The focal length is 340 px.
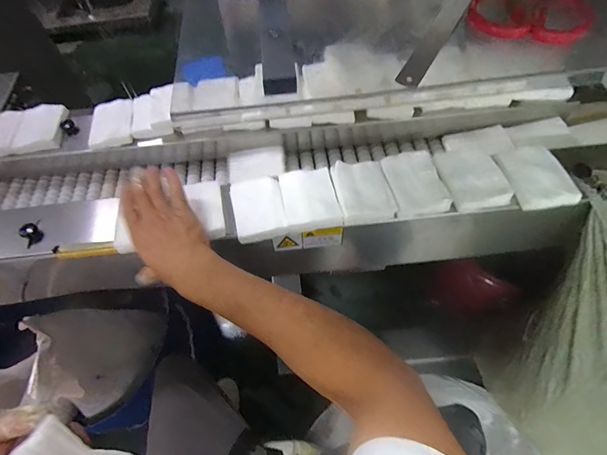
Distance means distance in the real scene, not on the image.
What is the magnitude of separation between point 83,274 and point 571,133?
3.039 ft

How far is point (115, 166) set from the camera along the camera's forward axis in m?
0.62

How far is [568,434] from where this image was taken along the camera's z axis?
2.699 ft

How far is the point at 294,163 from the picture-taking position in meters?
0.62

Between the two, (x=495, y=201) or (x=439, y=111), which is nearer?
(x=495, y=201)

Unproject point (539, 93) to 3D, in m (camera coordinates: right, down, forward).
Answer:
(0.389, -0.223, 0.595)

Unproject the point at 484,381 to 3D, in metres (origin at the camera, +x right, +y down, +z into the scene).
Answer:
(0.582, 0.501, 1.152)

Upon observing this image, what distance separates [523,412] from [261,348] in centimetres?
94.5

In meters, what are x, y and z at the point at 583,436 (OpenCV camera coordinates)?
(0.615, 0.464, 0.799)

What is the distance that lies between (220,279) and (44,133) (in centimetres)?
54.4

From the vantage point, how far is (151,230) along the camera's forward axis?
419 mm

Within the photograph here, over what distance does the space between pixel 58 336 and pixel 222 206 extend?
0.55 meters

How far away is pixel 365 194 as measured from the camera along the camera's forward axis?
486 millimetres

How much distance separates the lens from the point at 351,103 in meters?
0.57

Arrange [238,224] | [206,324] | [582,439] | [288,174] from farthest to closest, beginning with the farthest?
[206,324], [582,439], [288,174], [238,224]

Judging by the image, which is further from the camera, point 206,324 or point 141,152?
point 206,324

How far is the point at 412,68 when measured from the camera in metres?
0.29

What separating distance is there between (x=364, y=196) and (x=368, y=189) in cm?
1.3

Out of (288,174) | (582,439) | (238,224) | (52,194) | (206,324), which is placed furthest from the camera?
(206,324)

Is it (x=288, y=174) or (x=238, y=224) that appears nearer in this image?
(x=238, y=224)

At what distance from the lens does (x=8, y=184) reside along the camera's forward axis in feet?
1.97

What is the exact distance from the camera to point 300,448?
656 mm

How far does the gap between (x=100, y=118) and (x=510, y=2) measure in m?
0.62
